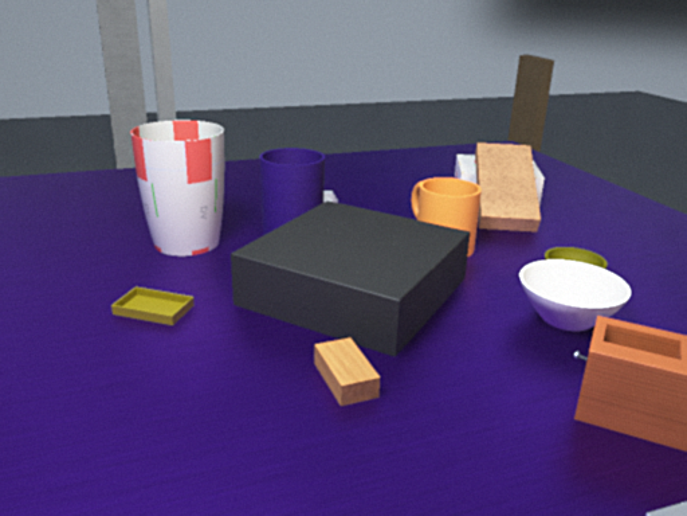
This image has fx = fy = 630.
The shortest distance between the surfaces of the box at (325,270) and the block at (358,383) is 2 centimetres.
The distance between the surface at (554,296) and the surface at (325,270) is 24 centimetres.
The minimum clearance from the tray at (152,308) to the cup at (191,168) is 10 centimetres.
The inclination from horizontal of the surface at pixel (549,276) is 59°.
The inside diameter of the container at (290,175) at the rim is 7 centimetres.
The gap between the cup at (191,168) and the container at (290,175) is 4 centimetres.
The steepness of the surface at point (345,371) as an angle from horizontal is 0°.
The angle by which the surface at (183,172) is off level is 88°.
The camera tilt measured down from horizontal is 25°.
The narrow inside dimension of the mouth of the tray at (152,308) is 4 centimetres.
